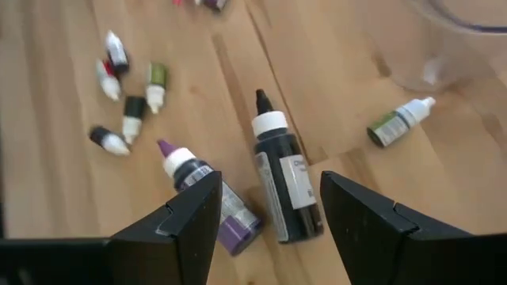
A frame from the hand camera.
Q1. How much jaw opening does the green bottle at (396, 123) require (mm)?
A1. 17 millimetres

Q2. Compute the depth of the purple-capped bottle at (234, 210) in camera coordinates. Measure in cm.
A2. 20.4 centimetres

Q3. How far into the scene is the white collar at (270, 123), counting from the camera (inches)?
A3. 7.7 inches

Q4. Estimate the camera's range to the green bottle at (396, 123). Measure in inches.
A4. 7.1 inches

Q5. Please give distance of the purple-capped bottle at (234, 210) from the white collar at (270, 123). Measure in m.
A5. 0.074 metres

